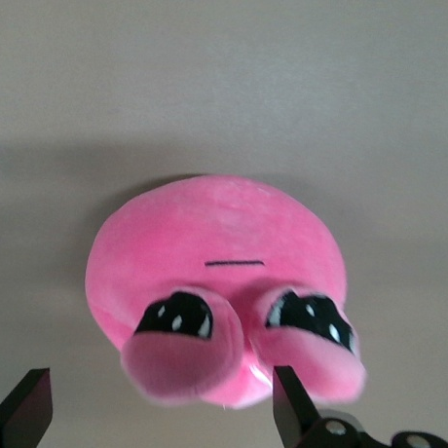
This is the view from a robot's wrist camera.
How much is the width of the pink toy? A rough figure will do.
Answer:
18 cm
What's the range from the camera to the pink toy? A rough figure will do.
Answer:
22 cm
